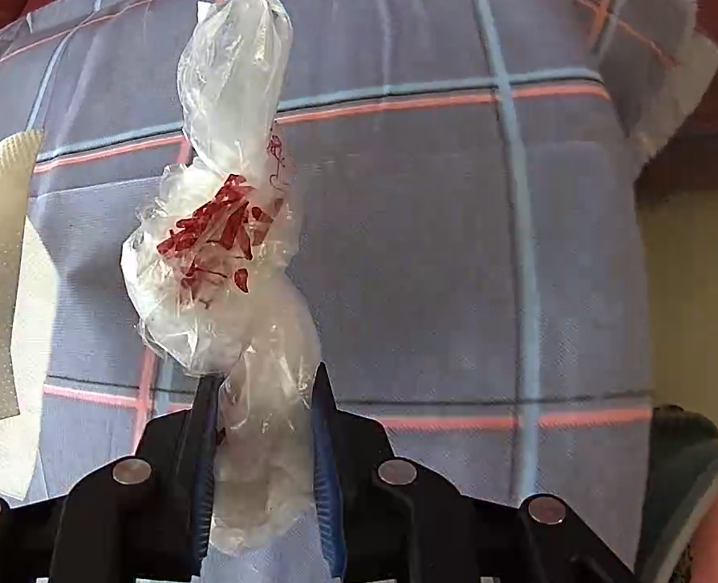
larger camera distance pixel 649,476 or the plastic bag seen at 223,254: pixel 649,476
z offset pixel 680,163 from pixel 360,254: 24.7 centimetres
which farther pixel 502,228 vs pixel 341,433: pixel 502,228
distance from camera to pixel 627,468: 16.5 centimetres
